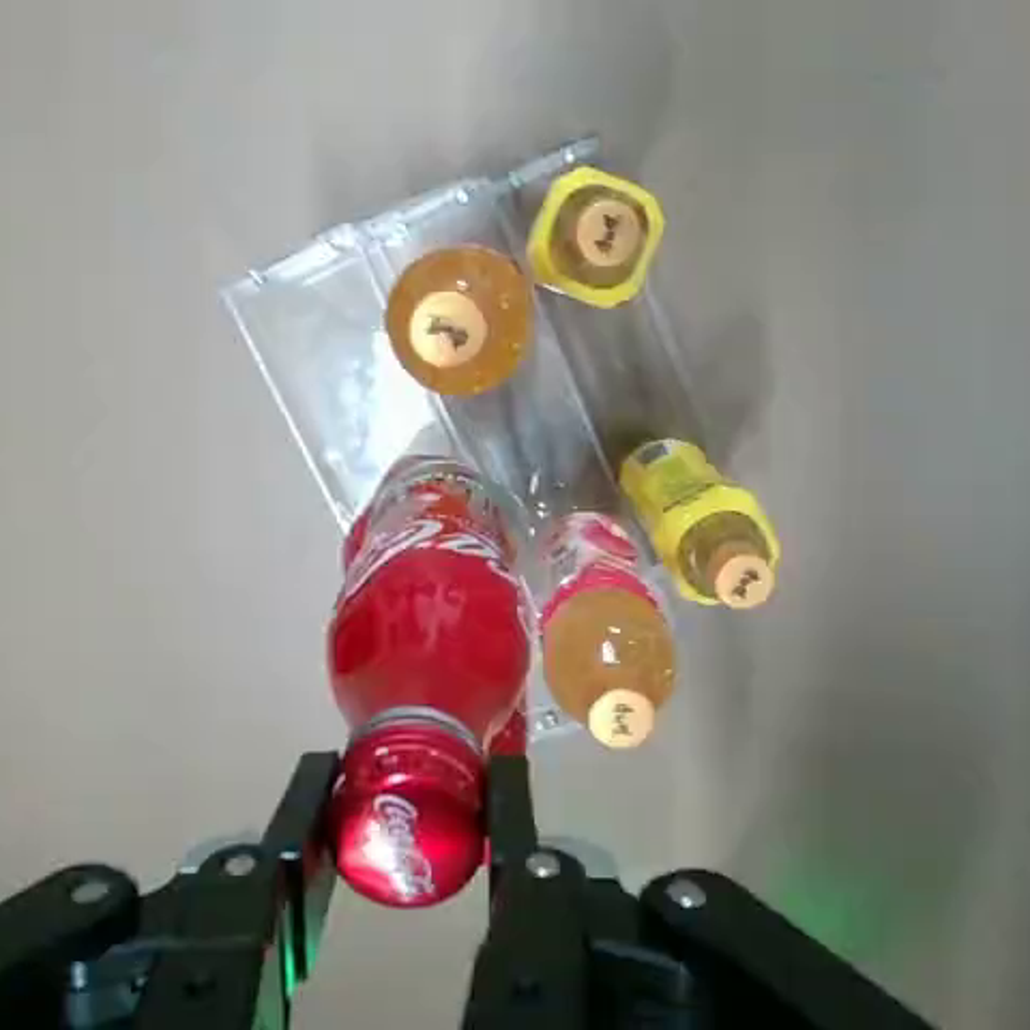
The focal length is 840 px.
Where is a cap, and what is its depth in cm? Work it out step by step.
Location: (406, 795)
Edge pixels: (407, 722), (407, 906)
Apparent span = 906 - 722 = 184 px
Actual span: about 3.1 cm
Depth = focal length * actual span / apparent span = 840 * 3.1 / 184 = 14.2 cm
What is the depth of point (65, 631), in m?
0.699
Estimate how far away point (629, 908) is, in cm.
10.7
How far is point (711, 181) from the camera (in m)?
0.562
